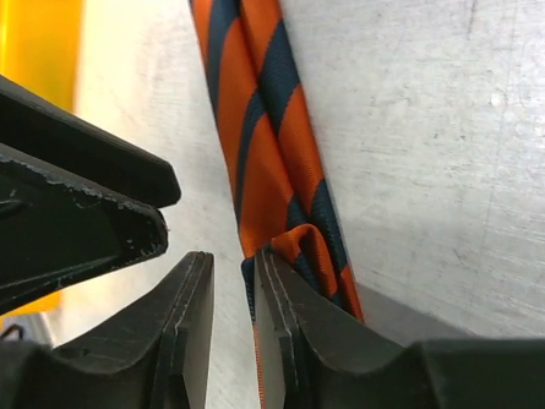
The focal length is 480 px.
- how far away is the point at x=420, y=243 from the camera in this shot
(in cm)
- Roughly 11.8 centimeters.
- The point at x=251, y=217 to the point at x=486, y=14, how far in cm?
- I'd say 9.1 centimeters.
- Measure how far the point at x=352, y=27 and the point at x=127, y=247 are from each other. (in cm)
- It's about 8.7 centimeters.
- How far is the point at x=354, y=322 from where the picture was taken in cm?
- Around 9.0 centimeters.
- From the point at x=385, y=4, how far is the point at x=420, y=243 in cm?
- They're about 6.3 centimeters apart.
